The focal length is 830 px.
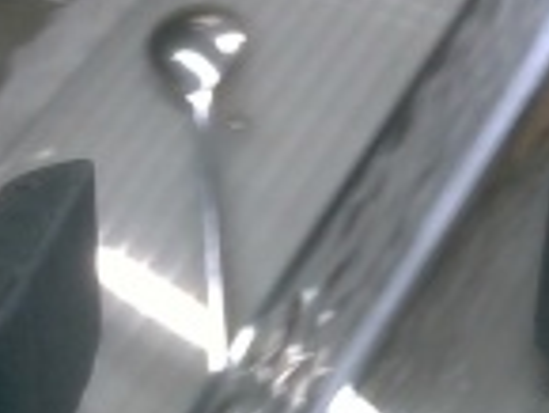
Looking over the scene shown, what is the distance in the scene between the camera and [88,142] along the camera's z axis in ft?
0.986

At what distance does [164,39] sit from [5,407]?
265 mm

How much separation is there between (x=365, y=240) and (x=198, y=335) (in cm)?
7.6

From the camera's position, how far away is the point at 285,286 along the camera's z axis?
0.176m

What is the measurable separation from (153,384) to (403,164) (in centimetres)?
10.2

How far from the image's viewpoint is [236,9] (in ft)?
1.070

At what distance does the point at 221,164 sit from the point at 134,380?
8.0cm

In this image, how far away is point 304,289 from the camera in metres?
0.185

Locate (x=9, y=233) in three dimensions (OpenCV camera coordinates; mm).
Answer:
(-26, 3, 79)

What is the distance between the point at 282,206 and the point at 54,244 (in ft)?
0.644

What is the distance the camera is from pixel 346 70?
0.302 meters

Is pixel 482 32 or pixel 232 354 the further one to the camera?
pixel 482 32

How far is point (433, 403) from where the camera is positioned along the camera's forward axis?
23.3 cm

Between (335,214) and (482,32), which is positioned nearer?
(335,214)

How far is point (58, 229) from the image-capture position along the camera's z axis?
81mm

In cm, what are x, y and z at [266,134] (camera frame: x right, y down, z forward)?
(-0.3, -2.6, 29.1)

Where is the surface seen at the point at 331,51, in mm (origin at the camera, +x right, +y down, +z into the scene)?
(21, -58, 307)

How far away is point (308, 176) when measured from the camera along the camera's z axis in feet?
0.918

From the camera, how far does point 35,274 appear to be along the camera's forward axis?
7.4cm

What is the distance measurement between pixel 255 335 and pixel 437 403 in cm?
8.4
